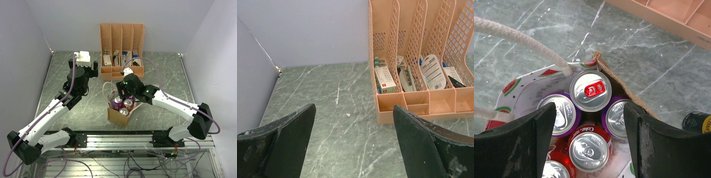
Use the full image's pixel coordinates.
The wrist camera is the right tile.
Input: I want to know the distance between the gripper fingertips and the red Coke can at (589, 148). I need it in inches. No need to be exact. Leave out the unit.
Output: 3
